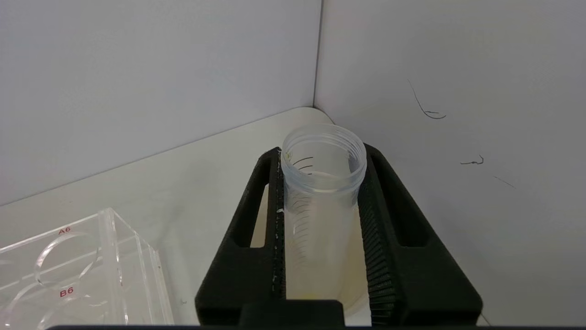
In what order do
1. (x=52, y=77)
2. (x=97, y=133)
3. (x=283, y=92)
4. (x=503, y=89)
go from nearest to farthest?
(x=503, y=89), (x=52, y=77), (x=97, y=133), (x=283, y=92)

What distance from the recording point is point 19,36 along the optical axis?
17.6cm

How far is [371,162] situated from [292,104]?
0.738 ft

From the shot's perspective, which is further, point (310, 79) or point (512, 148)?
point (310, 79)

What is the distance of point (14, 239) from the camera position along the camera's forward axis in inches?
9.35

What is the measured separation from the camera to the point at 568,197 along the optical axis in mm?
132

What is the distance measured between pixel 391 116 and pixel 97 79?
21.7cm

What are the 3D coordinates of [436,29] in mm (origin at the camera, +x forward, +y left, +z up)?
(161, -77, 76)

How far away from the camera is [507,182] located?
156mm

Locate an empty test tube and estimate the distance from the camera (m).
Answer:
(322, 183), 0.105 m

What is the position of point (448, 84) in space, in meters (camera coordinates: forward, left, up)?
(0.167, -0.086, 0.048)

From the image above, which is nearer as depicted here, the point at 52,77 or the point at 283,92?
the point at 52,77

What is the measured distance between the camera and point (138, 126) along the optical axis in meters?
0.258

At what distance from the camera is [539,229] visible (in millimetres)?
150

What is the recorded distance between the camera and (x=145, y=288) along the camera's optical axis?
196mm

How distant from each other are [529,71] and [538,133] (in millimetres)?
28

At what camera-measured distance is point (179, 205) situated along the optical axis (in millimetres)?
258

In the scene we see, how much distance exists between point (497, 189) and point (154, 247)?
0.241 meters
